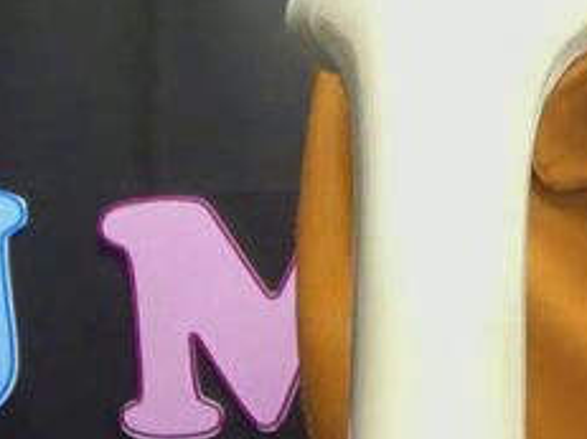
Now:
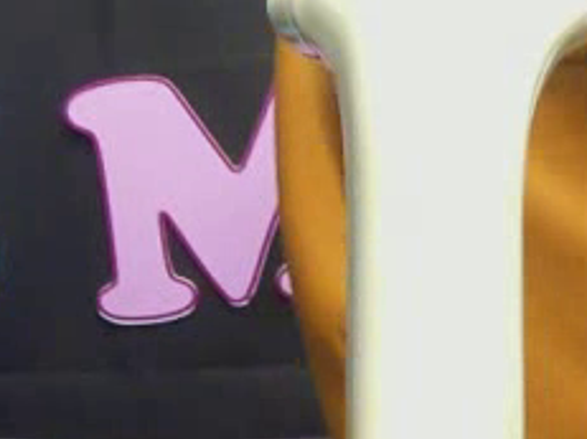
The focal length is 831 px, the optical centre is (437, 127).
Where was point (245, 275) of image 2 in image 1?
[274, 402]
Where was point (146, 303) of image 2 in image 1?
[171, 421]
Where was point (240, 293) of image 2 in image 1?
[268, 419]
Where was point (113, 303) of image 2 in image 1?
[137, 419]
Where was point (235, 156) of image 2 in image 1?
[269, 282]
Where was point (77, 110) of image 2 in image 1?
[112, 226]
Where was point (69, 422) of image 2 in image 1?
out of view
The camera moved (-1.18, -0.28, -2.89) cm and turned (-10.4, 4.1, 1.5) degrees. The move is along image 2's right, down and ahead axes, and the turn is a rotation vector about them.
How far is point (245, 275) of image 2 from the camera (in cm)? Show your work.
Match in image 1: (274, 402)
Lens distortion: too large to triangulate
Depth ~ 88.9 cm
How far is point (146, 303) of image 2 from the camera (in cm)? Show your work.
Match in image 1: (171, 421)
Lens distortion: too large to triangulate
Depth ~ 86.1 cm
